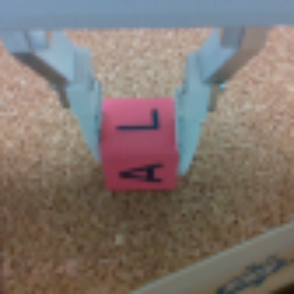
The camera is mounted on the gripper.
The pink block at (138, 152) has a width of 3.2 cm.
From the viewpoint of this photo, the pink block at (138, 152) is 16.7 cm away.
